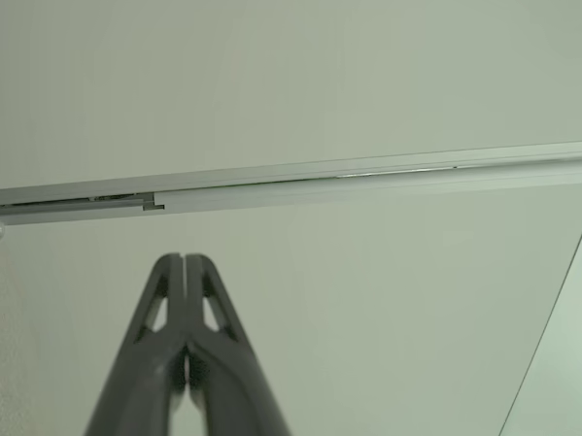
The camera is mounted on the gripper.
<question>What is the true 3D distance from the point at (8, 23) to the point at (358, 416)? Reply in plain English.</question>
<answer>1010 mm</answer>
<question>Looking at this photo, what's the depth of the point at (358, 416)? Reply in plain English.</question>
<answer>1093 mm from the camera.</answer>
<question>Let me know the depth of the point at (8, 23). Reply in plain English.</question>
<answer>Depth: 570 mm.</answer>
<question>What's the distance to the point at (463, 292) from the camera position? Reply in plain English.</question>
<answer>That's 976 mm.</answer>
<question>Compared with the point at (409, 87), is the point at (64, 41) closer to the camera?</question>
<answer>yes</answer>
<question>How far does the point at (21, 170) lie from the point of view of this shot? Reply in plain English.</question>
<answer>Its depth is about 666 mm.</answer>
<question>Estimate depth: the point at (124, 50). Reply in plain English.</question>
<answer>Roughly 625 mm.</answer>
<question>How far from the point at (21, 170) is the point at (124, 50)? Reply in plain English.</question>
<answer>roughly 241 mm</answer>
